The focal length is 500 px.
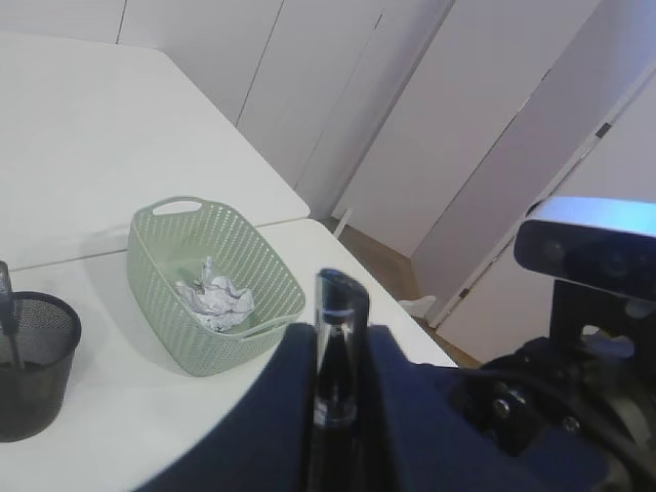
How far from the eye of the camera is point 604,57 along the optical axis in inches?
61.36

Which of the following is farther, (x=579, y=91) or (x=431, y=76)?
(x=431, y=76)

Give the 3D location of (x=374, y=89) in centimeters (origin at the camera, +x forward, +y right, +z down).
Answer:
(187.5, 17.1, -52.0)

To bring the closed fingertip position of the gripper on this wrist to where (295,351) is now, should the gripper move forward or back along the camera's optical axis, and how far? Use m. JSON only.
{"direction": "back", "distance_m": 0.018}

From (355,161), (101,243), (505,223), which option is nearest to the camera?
(101,243)

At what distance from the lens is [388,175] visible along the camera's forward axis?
83.45 inches

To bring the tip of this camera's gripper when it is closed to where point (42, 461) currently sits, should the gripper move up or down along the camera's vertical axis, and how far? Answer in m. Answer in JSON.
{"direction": "down", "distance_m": 0.166}

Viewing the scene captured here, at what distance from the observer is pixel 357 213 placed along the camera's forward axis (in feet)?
7.367

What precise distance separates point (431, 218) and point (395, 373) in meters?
2.088

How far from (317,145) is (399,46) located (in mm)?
451

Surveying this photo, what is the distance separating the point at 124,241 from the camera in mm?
670

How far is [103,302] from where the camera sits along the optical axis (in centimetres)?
58.3

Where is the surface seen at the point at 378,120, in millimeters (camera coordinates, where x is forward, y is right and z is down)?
(2041, 203, -442)

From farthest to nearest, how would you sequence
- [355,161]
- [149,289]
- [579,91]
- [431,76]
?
[355,161] > [431,76] > [579,91] > [149,289]

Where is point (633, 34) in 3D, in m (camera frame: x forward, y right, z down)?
(1.475, 0.887, -0.567)

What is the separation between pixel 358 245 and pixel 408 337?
55.73 inches

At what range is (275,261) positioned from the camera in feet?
2.095

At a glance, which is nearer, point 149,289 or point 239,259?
point 149,289

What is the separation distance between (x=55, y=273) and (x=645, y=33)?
63.02 inches

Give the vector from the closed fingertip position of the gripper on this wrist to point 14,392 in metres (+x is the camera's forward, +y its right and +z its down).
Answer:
(0.277, -0.247, 0.095)

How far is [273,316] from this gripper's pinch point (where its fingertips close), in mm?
516

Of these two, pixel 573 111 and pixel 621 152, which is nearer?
pixel 621 152

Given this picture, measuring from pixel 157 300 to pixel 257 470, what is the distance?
1.690 feet

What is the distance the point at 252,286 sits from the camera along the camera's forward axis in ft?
2.151

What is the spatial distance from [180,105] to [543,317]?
4.535 ft

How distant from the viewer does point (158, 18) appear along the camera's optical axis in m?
1.124

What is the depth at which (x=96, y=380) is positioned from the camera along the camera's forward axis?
509 millimetres
